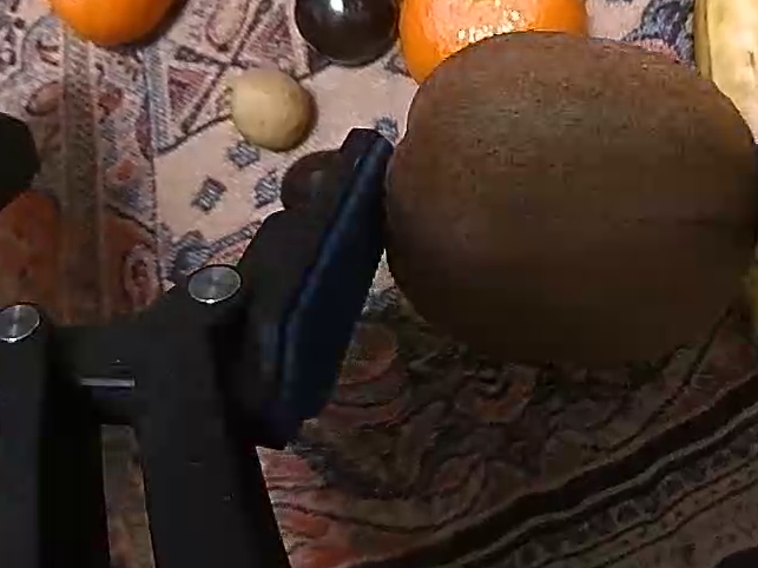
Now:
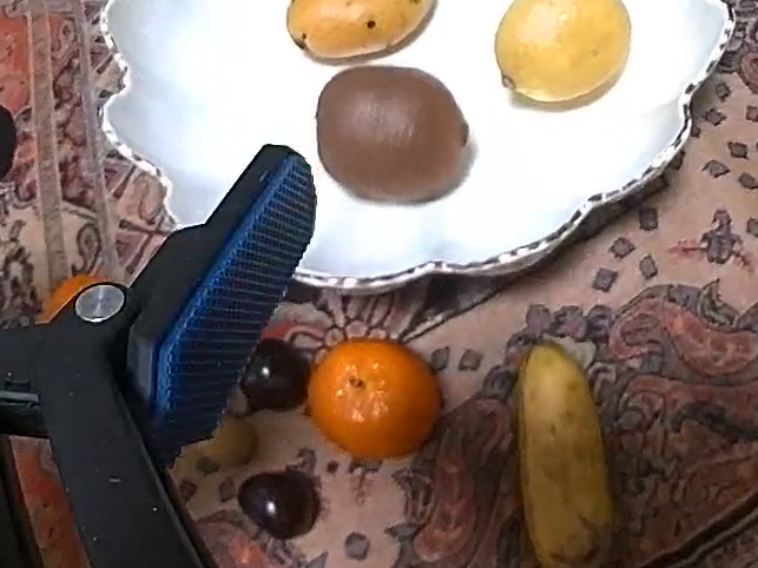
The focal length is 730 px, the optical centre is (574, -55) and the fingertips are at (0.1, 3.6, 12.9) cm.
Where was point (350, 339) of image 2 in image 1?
out of view
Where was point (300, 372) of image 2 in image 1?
[386, 4]
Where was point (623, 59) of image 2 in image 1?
out of view
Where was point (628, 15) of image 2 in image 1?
out of view
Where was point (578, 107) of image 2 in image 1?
out of view
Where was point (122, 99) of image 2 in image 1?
out of view
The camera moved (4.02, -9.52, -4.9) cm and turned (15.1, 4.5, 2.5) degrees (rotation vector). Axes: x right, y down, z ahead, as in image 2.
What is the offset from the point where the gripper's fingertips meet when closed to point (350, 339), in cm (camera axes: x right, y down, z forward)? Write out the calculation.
Match in image 1: out of view, so can't triangulate
Estimated depth ~ 22.8 cm
Right of the camera ~ -8.1 cm
Down from the camera ~ 14.3 cm
Offset = (right, down, depth) - fingertips = (-8.1, 14.3, 22.8) - (0.1, 3.6, 12.9) = (-8.2, 10.7, 9.9) cm
Between the fingers? no
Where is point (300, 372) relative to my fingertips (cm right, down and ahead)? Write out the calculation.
Match in image 1: (386, 4)
Lens distortion: too large to triangulate
Estimated depth ~ 22.8 cm
Right of the camera ~ -10.4 cm
Down from the camera ~ 16.2 cm
Offset = (right, down, depth) - fingertips = (-10.4, 16.2, 22.8) - (0.1, 3.6, 12.9) = (-10.5, 12.6, 9.9) cm
Between the fingers? no
